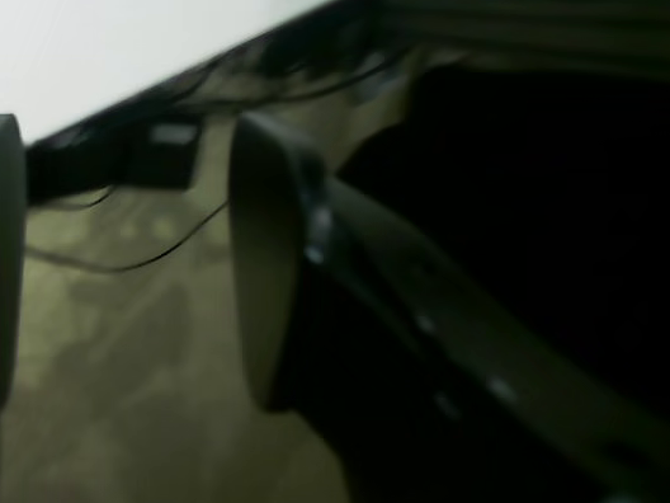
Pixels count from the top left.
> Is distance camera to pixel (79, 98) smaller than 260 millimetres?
Yes.
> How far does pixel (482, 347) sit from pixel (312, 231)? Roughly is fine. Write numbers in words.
Twenty-three millimetres.
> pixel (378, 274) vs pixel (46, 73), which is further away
Pixel (46, 73).
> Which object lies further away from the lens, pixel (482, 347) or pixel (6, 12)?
Pixel (6, 12).
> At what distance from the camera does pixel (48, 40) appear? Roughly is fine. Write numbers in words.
One hundred forty-six millimetres.
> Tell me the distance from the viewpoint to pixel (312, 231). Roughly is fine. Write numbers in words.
Eighty-four millimetres.
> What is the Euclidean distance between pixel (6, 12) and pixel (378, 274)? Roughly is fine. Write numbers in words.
One hundred twelve millimetres.
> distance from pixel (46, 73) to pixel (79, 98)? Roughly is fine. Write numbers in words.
Ten millimetres.
